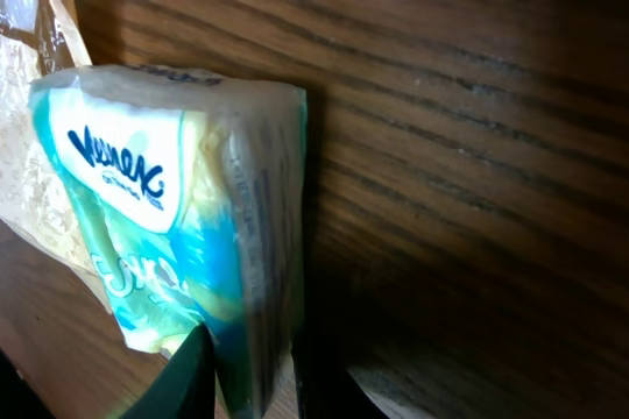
The sideways correction needed to align the end effector with the tissue pack located at <177, 199> is 15 millimetres left.
In the gripper's frame, the tissue pack located at <177, 199> sits relative to its pointing line, up or down, at 46 millimetres up.
